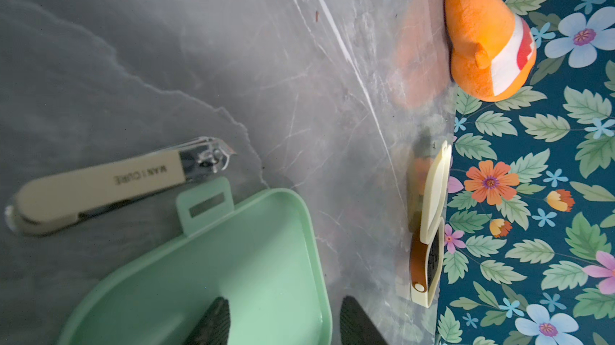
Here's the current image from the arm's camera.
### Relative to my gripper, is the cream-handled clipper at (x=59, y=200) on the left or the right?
left

